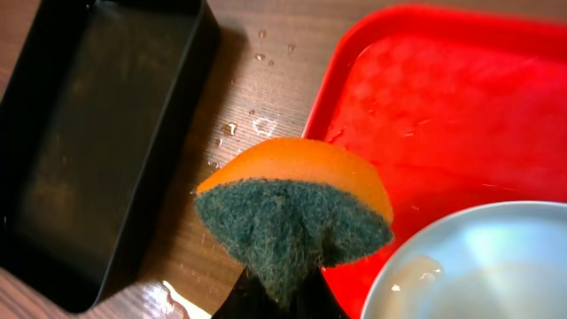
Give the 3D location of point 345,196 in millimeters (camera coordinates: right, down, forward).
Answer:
(16, 9, 75)

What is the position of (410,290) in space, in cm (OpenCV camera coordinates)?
(8.2, 8.4, 18.4)

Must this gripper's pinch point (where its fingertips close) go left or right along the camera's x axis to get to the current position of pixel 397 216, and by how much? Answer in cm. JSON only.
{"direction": "right", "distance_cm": 7.8}

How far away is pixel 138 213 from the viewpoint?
0.712 ft

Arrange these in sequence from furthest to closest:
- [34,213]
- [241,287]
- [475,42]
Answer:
[34,213] → [475,42] → [241,287]

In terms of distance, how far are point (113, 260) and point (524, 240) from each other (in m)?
0.27

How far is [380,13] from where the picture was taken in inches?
8.19

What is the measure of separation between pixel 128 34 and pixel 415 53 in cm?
27.1

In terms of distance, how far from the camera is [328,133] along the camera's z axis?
0.710 ft

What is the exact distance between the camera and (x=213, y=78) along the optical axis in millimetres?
256

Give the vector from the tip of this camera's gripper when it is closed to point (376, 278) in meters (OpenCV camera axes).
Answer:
(0.061, 0.043, 0.090)

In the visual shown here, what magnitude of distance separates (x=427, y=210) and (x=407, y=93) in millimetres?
83

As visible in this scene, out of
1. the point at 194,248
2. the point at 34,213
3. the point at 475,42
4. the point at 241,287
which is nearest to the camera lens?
the point at 241,287

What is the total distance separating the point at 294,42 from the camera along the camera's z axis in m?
0.24

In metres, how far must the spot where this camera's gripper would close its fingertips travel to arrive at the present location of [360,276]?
0.12

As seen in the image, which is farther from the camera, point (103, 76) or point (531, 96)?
point (103, 76)

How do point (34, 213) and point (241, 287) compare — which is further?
point (34, 213)

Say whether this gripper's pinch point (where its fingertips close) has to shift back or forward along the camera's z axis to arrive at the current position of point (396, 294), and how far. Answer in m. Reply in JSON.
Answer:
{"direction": "forward", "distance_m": 0.091}

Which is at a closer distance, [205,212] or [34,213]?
[205,212]

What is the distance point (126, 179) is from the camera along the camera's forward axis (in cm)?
26.2

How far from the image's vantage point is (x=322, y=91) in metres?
0.21

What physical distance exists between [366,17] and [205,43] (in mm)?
127

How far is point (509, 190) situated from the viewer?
178 mm

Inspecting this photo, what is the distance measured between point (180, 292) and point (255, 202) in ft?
0.65

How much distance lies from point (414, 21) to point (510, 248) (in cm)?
16.2

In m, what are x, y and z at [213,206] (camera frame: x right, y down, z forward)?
(-0.020, 0.013, 0.082)

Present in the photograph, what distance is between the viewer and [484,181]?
18.2cm
